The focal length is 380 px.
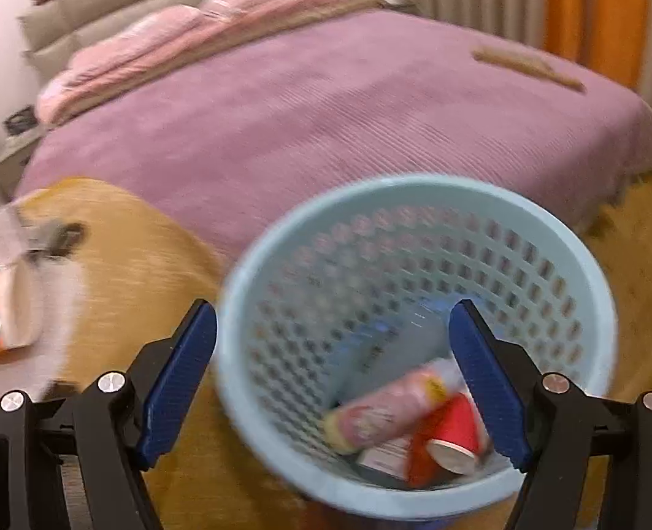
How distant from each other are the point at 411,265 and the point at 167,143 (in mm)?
737

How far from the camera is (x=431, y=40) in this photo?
1.08 m

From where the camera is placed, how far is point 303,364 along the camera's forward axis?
35.6 cm

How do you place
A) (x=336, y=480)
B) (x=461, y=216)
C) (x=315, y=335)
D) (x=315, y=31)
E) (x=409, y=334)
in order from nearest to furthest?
(x=336, y=480), (x=461, y=216), (x=315, y=335), (x=409, y=334), (x=315, y=31)

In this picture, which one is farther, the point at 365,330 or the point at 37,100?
the point at 37,100

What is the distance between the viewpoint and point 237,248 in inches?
21.61

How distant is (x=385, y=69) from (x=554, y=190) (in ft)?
1.90

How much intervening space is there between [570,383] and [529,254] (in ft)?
0.79

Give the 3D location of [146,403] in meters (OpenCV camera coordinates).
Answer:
(-0.039, 0.032, 0.073)

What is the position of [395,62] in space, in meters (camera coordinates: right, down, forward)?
(0.200, -0.578, 0.962)

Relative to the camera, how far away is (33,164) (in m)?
1.03

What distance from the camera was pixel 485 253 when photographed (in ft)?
1.07

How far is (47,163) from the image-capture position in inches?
38.65

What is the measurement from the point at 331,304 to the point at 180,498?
0.800ft

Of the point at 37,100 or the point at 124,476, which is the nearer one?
the point at 124,476

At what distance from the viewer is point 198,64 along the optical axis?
52.35 inches

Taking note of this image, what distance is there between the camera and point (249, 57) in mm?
1244

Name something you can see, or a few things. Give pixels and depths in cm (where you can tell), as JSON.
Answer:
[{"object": "light-blue basket", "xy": [417, 336]}, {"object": "red cup", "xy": [451, 431], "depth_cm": 29.3}, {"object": "purple bed", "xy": [337, 121], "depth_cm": 76.0}, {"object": "pink bottle", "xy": [386, 413], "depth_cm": 33.0}]
